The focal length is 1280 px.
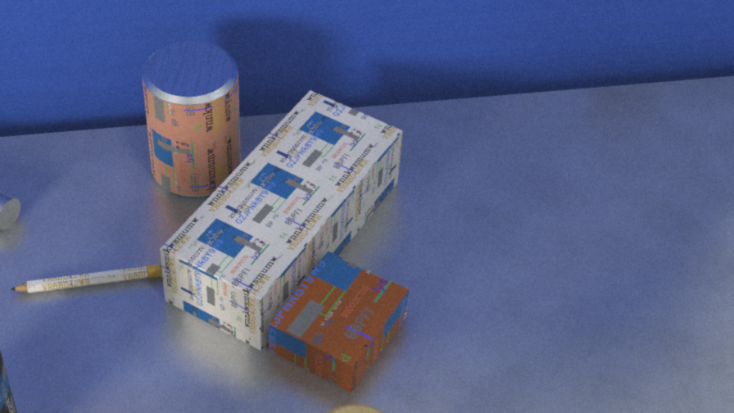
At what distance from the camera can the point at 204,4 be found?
3.477ft

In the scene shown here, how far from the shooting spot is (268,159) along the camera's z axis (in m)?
1.00

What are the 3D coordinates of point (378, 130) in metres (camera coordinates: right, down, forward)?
(0.009, -0.061, 1.026)

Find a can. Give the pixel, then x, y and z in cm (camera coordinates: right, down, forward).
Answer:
(192, 116), at (-13.4, -6.9, 98.0)

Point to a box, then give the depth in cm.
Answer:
(338,320), 92.9 cm

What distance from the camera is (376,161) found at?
100.4 cm

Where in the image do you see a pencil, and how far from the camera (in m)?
(90, 279), 0.976 m

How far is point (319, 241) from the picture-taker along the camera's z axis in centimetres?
96.2

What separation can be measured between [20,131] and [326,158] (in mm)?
300

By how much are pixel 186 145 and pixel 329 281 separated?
0.528 ft

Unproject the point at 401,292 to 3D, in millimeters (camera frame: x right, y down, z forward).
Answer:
(26, 63, 950)

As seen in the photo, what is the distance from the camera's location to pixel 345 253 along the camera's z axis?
1018mm

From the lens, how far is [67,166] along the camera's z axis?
1067 mm

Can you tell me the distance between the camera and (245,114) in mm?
1158

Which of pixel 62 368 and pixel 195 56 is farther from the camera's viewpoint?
pixel 195 56

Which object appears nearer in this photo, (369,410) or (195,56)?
(369,410)

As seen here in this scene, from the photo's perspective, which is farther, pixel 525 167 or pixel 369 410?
pixel 525 167

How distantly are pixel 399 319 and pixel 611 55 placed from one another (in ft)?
1.23

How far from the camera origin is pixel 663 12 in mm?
1157

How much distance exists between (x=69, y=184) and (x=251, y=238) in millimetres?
199
